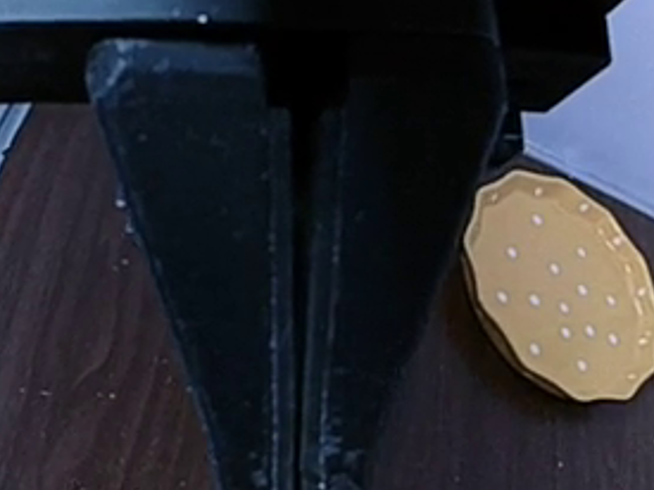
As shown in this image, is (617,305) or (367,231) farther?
(617,305)

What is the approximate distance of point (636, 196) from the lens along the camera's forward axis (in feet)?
2.638

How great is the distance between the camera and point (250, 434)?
9.2 centimetres

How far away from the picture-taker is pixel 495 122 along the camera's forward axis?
9.0 cm

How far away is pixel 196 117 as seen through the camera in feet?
0.274

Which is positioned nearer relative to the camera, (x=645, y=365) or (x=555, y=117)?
(x=645, y=365)

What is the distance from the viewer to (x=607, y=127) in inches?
29.08

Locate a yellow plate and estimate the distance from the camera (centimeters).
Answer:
(562,289), 60.6 centimeters

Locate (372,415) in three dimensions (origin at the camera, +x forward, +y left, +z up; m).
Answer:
(0.094, -0.005, -0.020)

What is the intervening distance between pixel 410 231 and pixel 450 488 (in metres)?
0.428

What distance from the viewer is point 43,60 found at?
8.6 cm

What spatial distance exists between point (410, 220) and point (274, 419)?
1.09 inches

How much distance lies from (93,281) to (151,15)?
384mm

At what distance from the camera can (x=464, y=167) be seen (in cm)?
9.0

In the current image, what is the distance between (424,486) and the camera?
47.7cm

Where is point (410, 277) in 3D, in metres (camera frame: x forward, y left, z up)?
(0.092, -0.009, -0.004)

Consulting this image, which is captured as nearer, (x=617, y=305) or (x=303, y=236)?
(x=303, y=236)

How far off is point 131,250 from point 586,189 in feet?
1.453
